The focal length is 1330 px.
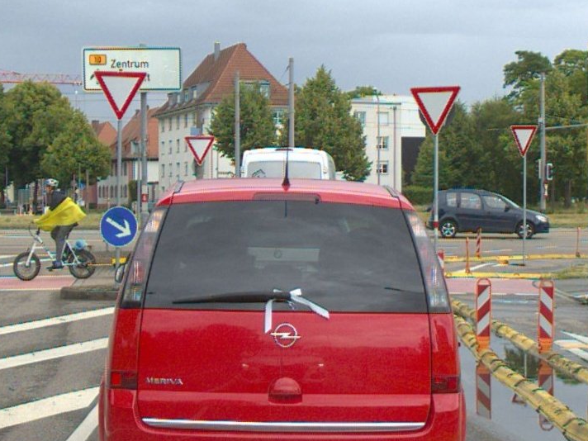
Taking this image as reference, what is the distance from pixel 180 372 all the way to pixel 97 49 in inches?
776

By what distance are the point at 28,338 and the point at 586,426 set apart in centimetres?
775

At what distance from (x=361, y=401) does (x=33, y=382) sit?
20.3 ft

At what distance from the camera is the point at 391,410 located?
18.4ft

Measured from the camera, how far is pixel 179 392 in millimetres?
5610

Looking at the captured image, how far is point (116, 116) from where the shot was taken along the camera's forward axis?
20281mm

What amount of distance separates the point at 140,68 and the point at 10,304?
6.34 meters

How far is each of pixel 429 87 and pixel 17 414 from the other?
40.9 feet

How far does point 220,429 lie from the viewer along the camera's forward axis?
5.58 m

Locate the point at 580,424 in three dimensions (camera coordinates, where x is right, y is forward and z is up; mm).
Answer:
(1948, 9070, -1319)

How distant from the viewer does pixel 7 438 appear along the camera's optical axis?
8.60m

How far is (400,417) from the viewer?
18.5 feet

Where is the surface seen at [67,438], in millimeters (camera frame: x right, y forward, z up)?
(-1472, 8675, -1347)

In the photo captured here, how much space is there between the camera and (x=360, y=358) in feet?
18.3

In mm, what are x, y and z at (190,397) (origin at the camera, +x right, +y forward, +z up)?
(-435, 5594, -708)

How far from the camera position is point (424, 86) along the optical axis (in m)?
21.0

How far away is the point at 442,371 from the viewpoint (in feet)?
18.6
